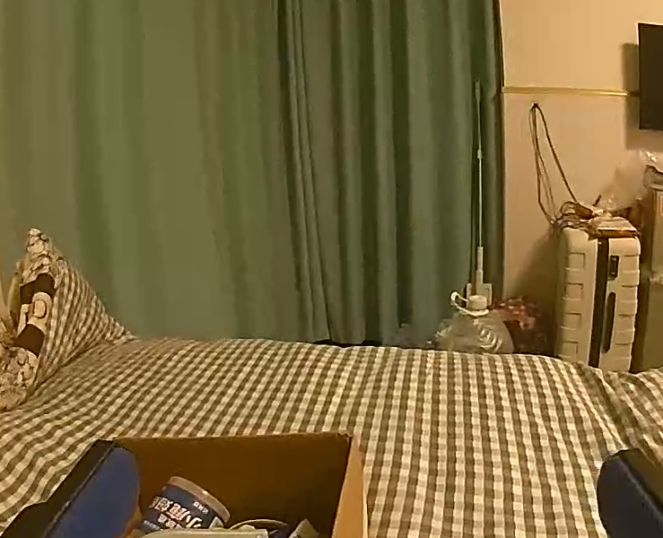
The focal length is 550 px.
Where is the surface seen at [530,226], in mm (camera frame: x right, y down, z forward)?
(809, -178, 2155)

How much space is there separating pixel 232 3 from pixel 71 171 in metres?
1.044

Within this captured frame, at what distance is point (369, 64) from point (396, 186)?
0.545m

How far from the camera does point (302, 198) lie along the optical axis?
239.6 centimetres

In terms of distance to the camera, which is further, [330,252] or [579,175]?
[330,252]

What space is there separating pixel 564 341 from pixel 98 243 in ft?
4.930

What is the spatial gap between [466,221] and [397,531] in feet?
6.426

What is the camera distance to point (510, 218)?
218.4 cm

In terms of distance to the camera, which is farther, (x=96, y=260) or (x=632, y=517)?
(x=96, y=260)

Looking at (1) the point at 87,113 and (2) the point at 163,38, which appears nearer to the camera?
(1) the point at 87,113

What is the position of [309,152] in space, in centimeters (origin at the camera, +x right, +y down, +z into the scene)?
(-10.0, -50.3, 236.7)

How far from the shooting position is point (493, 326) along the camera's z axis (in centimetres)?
172.3

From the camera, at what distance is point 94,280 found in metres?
1.232

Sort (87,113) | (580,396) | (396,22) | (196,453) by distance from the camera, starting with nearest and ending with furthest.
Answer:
(196,453), (580,396), (87,113), (396,22)

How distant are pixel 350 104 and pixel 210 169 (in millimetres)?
811

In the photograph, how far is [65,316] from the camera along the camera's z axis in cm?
76.5

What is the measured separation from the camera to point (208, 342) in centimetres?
88.3

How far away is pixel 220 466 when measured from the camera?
0.429 meters

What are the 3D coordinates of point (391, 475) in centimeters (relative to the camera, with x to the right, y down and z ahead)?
(5.6, 19.9, 50.4)

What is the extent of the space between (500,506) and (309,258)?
203.9cm

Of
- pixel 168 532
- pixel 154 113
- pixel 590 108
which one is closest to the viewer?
pixel 168 532

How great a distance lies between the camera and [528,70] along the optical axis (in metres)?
2.030

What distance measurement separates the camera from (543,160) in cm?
207.9
